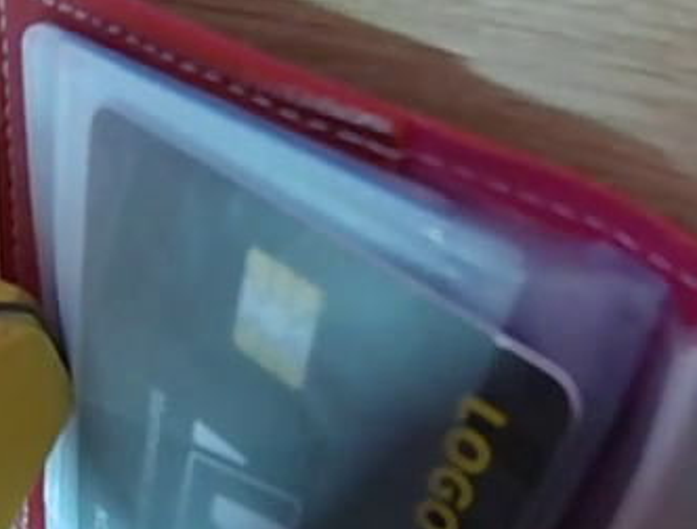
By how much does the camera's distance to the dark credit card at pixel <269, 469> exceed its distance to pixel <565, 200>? around 0.023 m
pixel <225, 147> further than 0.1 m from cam no
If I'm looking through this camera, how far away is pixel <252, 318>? around 0.084 m
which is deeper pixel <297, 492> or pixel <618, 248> pixel <297, 492>
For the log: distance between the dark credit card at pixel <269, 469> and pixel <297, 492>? around 0.004 m
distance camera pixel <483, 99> around 0.071 m
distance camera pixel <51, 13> around 0.092 m
